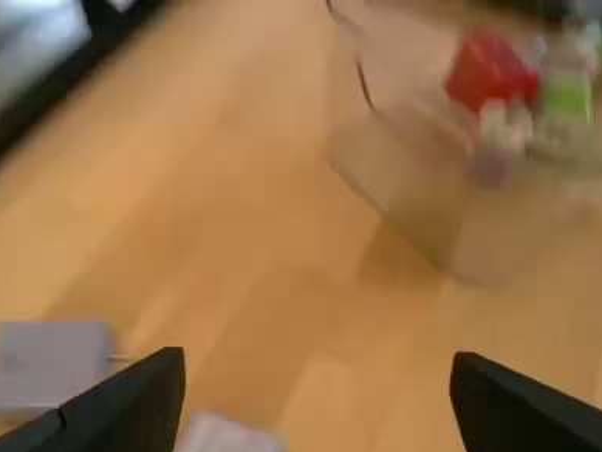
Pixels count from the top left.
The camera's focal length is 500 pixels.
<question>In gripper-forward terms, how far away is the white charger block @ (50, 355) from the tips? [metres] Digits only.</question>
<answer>0.116</answer>
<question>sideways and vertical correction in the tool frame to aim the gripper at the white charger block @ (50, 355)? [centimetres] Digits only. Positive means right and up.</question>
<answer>[-11.5, -5.8]</answer>
